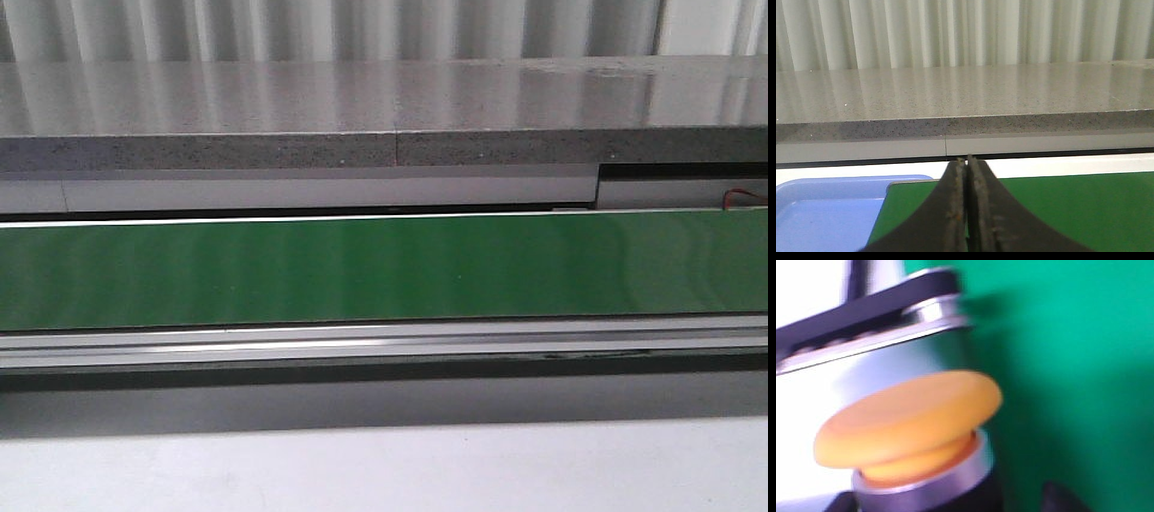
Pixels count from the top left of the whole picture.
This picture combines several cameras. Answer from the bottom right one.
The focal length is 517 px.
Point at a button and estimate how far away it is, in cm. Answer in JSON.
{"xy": [909, 422], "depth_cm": 10.0}
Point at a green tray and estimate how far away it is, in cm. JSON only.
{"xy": [1141, 337], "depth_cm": 26.5}
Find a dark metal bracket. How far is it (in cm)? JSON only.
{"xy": [844, 327], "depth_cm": 22.6}
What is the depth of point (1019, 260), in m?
0.277
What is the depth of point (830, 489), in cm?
21.4
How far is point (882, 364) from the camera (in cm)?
21.3
